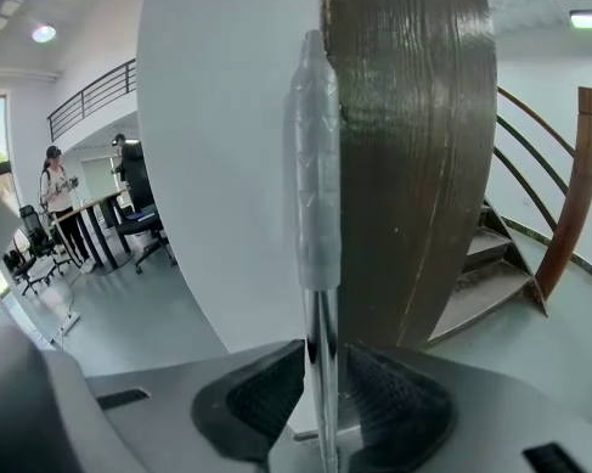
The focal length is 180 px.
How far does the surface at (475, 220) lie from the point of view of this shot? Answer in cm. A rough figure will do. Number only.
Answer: 11
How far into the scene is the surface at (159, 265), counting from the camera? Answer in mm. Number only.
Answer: 1360
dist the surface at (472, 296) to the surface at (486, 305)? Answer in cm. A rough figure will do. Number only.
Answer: 8
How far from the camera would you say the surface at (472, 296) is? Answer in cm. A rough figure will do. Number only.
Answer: 56
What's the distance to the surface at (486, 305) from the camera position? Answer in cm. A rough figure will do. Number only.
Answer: 50
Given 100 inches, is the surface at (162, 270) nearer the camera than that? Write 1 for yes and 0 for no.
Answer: 1
